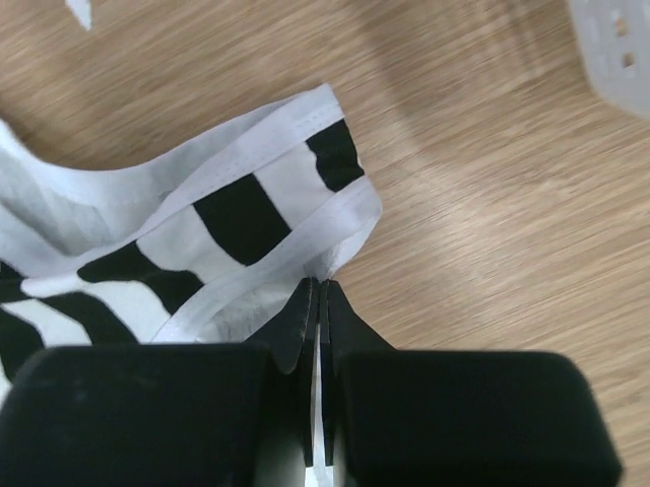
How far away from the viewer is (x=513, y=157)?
13.9cm

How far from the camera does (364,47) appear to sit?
0.129m

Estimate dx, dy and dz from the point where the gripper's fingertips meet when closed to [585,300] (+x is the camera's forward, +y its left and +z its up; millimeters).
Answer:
(6, -105, -5)

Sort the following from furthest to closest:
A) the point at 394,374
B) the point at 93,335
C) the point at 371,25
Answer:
the point at 93,335 > the point at 371,25 > the point at 394,374

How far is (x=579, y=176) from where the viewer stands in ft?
0.464

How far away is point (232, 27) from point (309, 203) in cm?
6.2

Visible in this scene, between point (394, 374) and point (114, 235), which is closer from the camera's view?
point (394, 374)

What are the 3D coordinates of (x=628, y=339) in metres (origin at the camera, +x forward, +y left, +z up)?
(0.160, -0.123, -0.039)

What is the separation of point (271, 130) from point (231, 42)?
0.031m

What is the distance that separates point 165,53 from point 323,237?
0.264 feet

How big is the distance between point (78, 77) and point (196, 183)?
5.1 cm

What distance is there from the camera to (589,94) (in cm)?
13.4

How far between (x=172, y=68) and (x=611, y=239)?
0.169 meters

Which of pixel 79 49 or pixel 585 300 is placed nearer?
pixel 79 49

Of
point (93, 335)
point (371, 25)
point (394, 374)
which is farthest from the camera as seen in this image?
point (93, 335)

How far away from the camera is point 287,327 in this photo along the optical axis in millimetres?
97

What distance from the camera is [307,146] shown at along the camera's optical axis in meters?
0.135

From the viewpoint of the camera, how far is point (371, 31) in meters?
0.127

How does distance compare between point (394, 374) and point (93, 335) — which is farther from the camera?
point (93, 335)

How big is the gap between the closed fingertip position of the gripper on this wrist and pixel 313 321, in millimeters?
42

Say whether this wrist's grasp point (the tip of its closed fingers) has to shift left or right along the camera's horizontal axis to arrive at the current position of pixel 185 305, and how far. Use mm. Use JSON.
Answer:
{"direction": "left", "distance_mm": 50}

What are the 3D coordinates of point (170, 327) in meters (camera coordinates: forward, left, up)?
(0.151, 0.060, -0.032)

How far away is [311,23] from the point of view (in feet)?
0.415

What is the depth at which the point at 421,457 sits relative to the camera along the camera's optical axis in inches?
1.15

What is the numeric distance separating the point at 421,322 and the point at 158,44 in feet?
0.446

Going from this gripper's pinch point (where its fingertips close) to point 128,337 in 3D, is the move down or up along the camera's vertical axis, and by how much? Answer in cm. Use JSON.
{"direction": "down", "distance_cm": 1.9}

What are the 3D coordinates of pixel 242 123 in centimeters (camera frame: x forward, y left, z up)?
(13.3, 2.8, 4.0)
